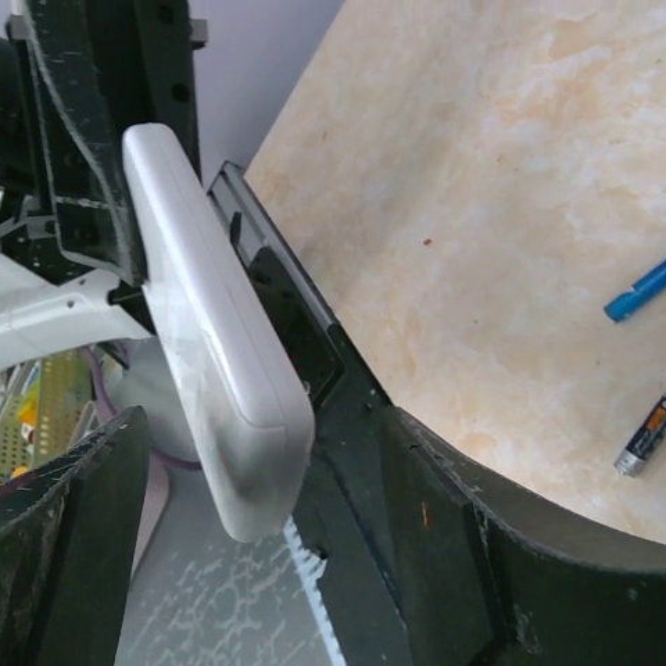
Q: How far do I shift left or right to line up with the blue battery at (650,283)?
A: right: 17.6cm
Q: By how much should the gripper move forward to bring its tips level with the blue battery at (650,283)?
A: 11.6cm
